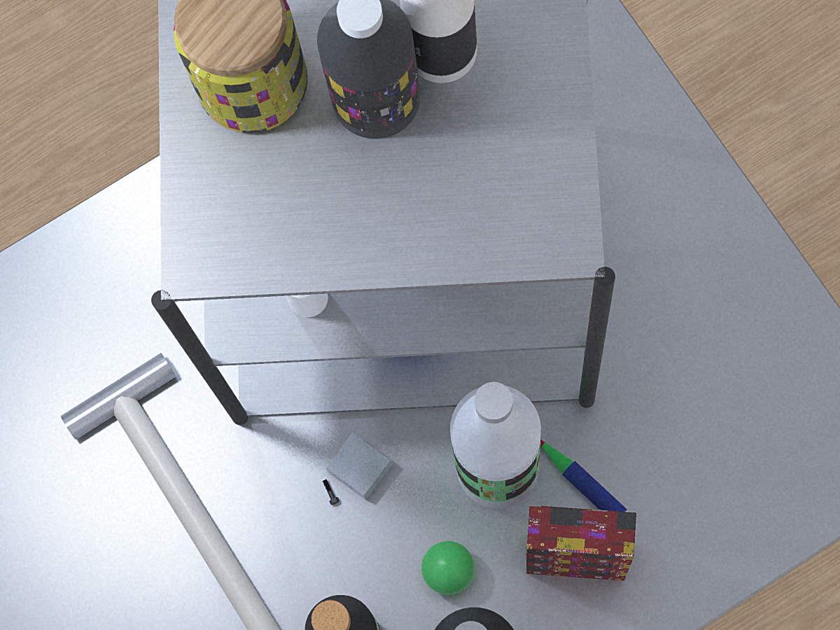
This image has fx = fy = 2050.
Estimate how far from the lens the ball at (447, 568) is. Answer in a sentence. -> The camera sees the ball at (447, 568) at a depth of 1.82 meters.
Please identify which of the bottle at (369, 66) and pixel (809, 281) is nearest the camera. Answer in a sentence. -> In this photo, of the bottle at (369, 66) and pixel (809, 281), the one closer to the camera is the bottle at (369, 66).
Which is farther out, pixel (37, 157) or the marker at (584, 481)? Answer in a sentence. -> In this photo, of pixel (37, 157) and the marker at (584, 481), the more distant one is pixel (37, 157).
